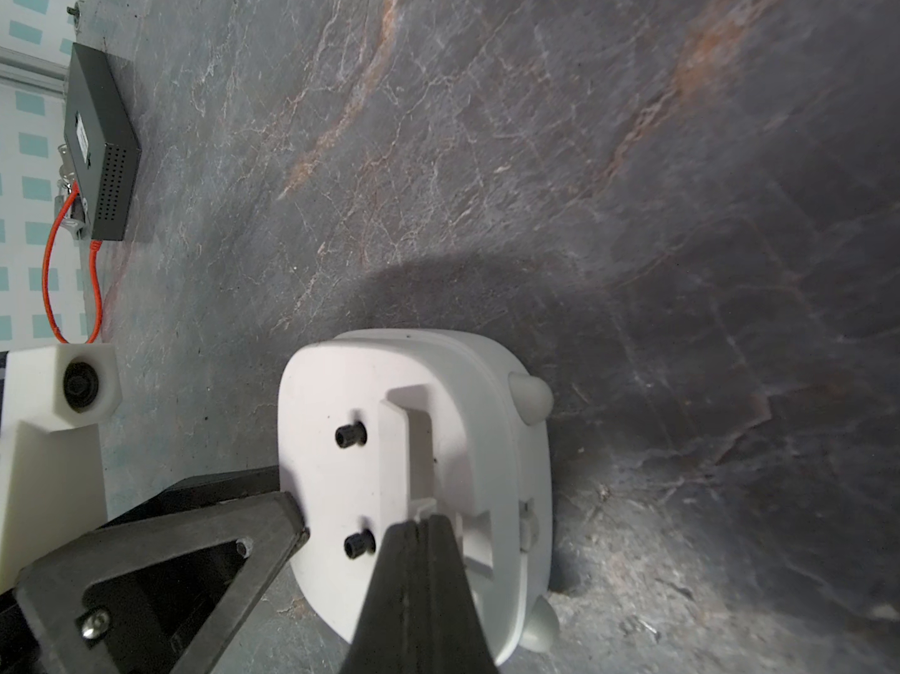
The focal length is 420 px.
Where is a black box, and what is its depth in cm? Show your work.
Position in the image: (98, 133)
Opposite edges: (76, 44), (125, 229)
Size in pixels = √((125 - 76)² + (229 - 44)²) = 191 px
True size ≈ 18.0 cm
Distance = focal length × true size / size in pixels = 420 × 18.0 / 191 = 39.6 cm
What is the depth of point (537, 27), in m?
0.122
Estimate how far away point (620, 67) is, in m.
0.108
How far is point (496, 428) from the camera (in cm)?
11.0
